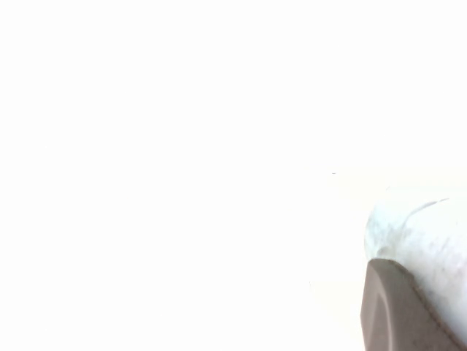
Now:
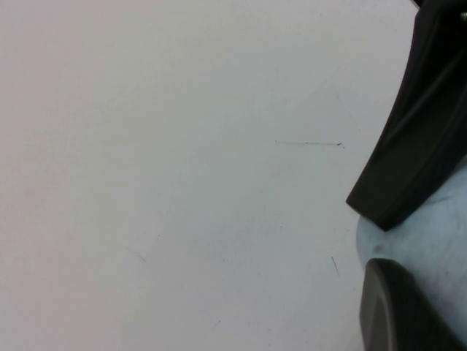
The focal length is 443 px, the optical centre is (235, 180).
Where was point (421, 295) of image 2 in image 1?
on the gripper
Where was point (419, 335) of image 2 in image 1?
on the gripper
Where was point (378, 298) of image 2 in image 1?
on the gripper
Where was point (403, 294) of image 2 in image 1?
on the gripper
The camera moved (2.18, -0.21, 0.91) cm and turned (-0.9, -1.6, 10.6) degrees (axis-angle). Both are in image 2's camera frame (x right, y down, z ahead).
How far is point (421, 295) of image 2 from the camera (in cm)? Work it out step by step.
In image 1: it moves with the camera, so can't triangulate
Depth ≈ 9.5 cm
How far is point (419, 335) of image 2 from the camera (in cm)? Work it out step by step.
In image 1: it moves with the camera, so can't triangulate
Depth ≈ 8.0 cm
